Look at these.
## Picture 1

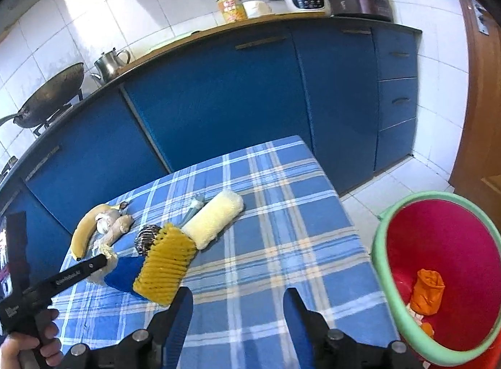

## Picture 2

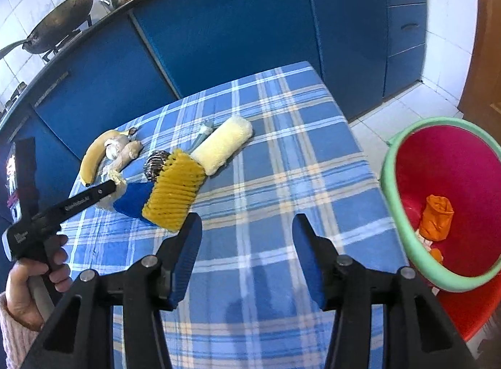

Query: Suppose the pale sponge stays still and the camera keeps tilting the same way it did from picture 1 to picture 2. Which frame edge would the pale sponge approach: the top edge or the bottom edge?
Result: the top edge
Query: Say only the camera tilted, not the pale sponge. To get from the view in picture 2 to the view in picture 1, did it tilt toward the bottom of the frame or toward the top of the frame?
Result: toward the top of the frame
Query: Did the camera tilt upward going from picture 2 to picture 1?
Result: yes
